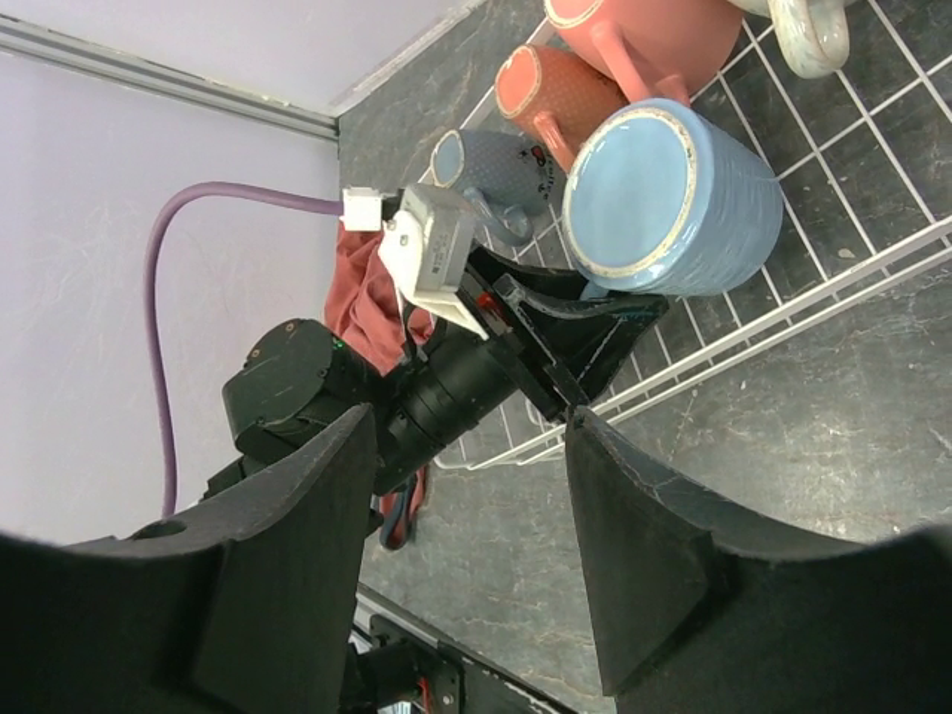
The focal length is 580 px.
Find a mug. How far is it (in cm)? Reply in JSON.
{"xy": [673, 211], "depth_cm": 29.0}
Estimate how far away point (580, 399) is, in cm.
33.3
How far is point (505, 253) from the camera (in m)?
0.59
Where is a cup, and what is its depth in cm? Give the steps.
Location: (507, 174)
Edges: (451, 131), (542, 211)
Span in the image = √((542 - 451)² + (211 - 131)²) = 121 px
Real span ≈ 9.7 cm
Distance = focal length · real span / span in the image = 580 · 9.7 / 121 = 46.5 cm
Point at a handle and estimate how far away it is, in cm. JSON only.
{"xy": [811, 29], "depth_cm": 26.9}
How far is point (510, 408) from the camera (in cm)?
57.7
